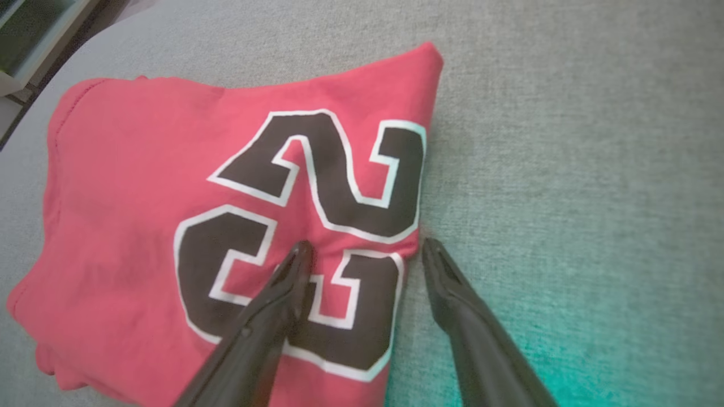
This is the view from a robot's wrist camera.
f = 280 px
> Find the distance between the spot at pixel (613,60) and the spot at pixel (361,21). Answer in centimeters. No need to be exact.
12 cm.
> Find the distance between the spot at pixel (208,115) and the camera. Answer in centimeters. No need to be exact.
13 cm.
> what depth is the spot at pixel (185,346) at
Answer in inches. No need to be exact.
4 in.
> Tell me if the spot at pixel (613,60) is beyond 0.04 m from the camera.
Yes.
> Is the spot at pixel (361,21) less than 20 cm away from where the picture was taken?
Yes.
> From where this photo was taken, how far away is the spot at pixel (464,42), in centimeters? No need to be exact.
12 cm.
